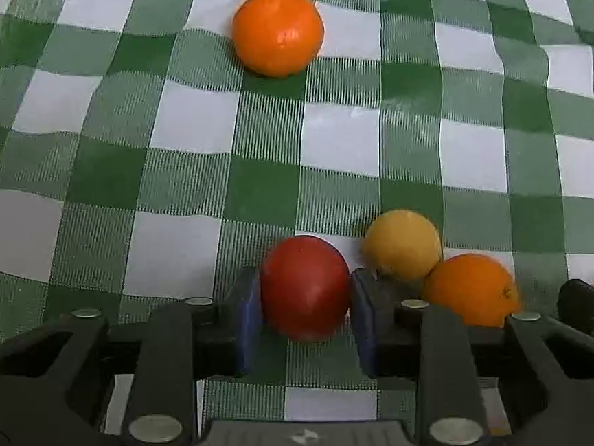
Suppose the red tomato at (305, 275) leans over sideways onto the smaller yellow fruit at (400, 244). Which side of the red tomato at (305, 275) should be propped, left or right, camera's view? right
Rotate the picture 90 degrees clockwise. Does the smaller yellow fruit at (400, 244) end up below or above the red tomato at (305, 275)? below
